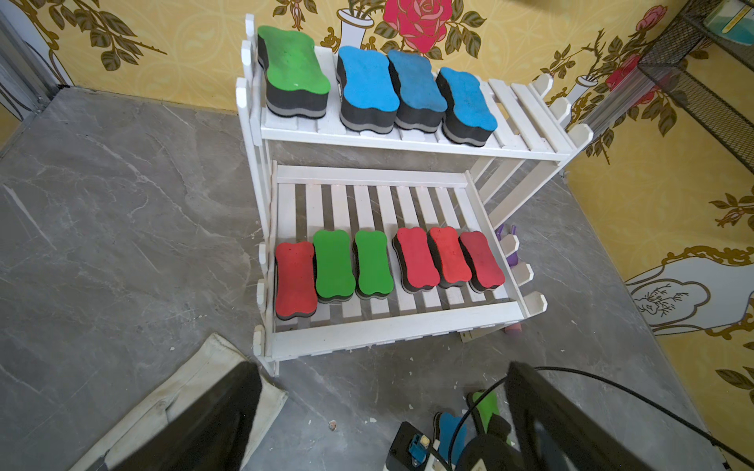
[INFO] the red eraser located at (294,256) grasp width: 34 millimeters
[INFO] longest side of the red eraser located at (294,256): 67 millimeters
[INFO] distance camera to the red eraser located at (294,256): 262 millimeters
